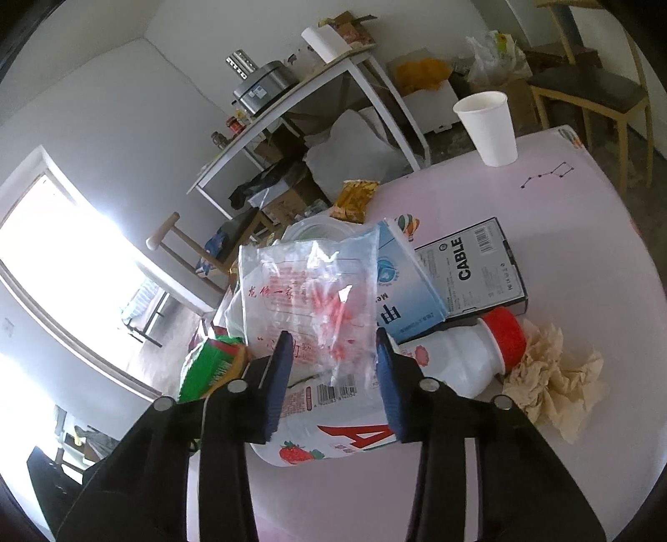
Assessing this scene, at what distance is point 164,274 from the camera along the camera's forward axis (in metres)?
1.612

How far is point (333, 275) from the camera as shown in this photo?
0.136 metres

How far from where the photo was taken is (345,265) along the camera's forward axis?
0.439 ft

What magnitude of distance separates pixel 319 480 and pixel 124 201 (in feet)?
6.458

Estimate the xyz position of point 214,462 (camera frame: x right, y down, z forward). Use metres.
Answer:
(-0.028, 0.045, 0.045)

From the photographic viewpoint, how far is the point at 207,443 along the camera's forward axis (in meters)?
0.050

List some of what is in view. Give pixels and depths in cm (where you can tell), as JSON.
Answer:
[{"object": "strawberry milk bottle", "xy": [375, 413], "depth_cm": 12.4}, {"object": "clear plastic bag", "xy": [309, 292]}]

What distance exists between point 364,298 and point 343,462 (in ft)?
0.429

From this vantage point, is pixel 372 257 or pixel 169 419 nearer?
pixel 169 419

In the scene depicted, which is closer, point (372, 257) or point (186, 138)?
point (372, 257)

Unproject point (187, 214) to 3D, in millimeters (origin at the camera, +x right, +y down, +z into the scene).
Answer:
(-1109, -466, 1715)

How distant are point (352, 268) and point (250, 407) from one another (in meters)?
0.085

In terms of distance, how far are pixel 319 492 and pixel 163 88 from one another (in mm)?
2658

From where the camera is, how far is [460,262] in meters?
0.178

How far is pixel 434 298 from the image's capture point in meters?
0.140

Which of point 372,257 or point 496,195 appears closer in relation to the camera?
point 372,257

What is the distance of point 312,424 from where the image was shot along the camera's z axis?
0.442 ft

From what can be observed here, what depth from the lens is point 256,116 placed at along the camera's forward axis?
1.046m
